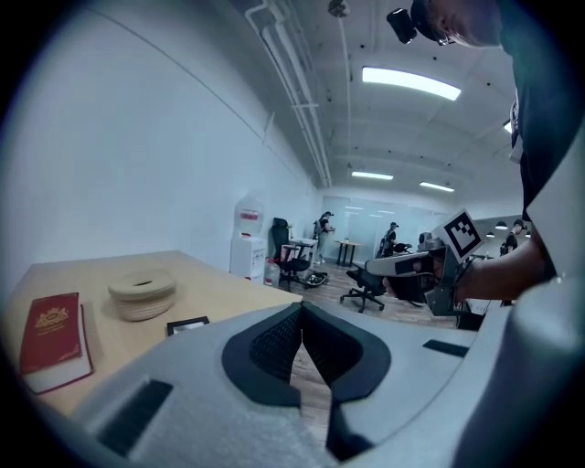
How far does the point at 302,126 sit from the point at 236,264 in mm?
2385

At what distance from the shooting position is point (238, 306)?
42.4cm

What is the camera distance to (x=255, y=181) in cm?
171.3

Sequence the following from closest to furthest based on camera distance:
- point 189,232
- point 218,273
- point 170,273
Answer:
point 170,273 → point 218,273 → point 189,232

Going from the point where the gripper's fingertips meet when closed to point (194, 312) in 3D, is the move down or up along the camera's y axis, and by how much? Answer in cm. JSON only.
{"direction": "down", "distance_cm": 18.6}

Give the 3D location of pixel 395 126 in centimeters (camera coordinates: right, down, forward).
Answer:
(246.8, -269.1, 247.4)

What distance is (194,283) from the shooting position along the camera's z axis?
1.632 feet

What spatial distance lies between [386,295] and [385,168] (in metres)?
4.297

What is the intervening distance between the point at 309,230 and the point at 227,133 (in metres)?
3.856

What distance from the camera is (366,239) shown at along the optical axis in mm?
4510

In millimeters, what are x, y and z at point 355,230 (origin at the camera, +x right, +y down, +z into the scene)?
(2084, -123, 4676)

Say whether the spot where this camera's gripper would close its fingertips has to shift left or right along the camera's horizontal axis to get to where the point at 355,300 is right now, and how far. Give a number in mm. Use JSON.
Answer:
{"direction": "right", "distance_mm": 970}

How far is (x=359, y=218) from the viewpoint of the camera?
15.219ft

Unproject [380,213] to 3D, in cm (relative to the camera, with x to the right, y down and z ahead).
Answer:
(295.9, -73.3, 438.6)

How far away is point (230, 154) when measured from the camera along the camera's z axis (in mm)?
1234

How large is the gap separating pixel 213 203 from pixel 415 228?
5.606 m

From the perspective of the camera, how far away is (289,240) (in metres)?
2.733

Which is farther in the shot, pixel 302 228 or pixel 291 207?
pixel 302 228

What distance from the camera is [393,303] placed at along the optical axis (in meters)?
1.978

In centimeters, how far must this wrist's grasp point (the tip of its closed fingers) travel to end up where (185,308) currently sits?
46.0

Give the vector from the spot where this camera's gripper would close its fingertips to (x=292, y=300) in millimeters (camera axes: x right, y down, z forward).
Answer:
(-25, 214, 418)

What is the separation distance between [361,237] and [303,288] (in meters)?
3.226

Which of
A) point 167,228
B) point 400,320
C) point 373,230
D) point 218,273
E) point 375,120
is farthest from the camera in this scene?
point 373,230

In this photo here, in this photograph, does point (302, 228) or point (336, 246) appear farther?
point (336, 246)

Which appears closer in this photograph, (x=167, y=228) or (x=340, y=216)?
(x=167, y=228)

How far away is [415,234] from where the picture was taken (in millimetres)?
3899

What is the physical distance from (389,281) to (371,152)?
5.150 meters
